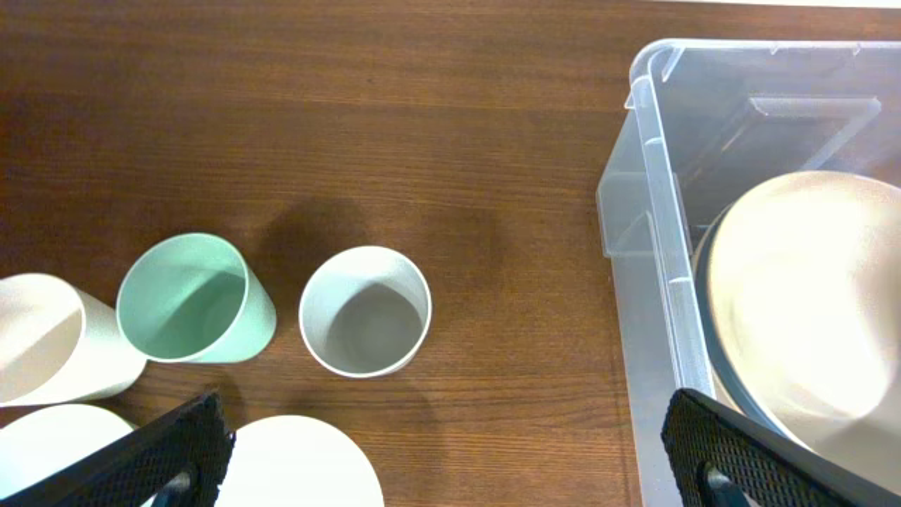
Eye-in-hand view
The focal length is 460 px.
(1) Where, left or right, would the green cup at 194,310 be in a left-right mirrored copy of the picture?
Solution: Right.
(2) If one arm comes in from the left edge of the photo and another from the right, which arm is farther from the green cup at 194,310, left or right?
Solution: Right.
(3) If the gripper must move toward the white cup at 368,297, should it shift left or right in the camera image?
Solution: Left.
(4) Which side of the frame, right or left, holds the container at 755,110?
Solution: Right.
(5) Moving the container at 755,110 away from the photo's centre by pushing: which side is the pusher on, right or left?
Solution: Left.
